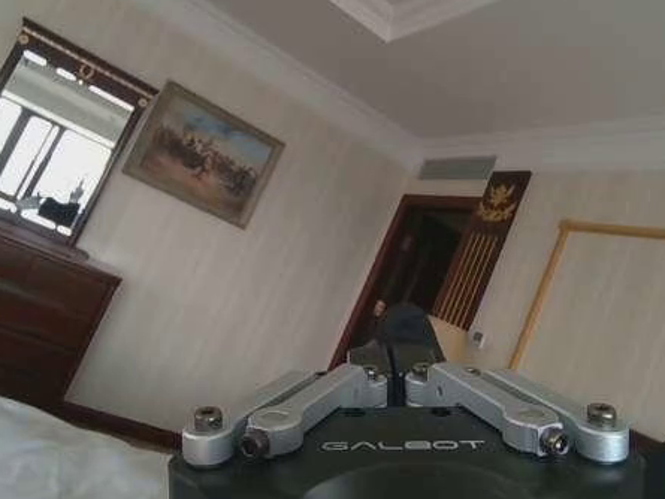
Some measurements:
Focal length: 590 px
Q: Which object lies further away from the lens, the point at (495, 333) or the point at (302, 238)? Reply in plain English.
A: Between the point at (302, 238) and the point at (495, 333), the one that lies farther from the camera is the point at (302, 238).
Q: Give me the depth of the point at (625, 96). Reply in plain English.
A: The point at (625, 96) sits 2.50 m from the camera.
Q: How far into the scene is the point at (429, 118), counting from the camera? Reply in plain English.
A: The z-distance from the camera to the point at (429, 118) is 3.70 m.
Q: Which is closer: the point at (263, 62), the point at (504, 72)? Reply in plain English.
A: Between the point at (263, 62) and the point at (504, 72), the one more in the foreground is the point at (504, 72).
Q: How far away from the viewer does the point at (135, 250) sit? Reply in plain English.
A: From the lens, the point at (135, 250) is about 3.45 m away.
